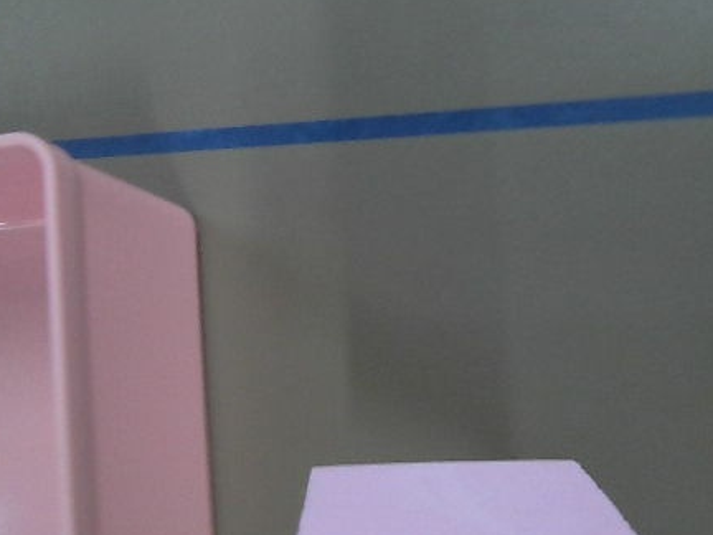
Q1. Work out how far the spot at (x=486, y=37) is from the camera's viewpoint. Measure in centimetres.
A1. 31.3 centimetres

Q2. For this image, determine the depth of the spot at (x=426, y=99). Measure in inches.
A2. 12.6 inches

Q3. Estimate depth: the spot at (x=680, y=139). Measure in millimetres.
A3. 286 millimetres

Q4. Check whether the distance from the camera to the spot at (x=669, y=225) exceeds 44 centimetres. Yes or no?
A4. no

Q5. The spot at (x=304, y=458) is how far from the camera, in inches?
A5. 12.9 inches

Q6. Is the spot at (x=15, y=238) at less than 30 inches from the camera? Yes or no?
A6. yes

